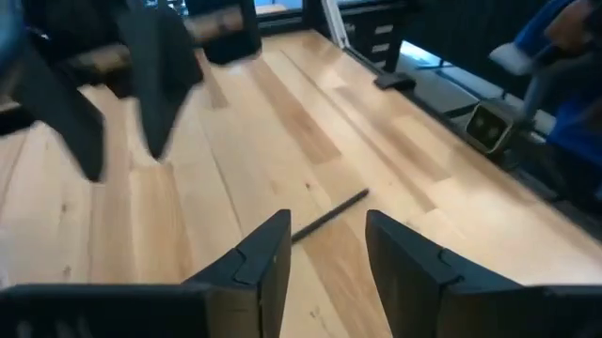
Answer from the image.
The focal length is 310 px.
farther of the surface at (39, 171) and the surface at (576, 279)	the surface at (39, 171)
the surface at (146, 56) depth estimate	0.16 m
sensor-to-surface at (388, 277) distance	0.09 m
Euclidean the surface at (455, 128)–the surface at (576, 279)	0.19 m
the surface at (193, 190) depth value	0.30 m
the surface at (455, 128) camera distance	0.37 m
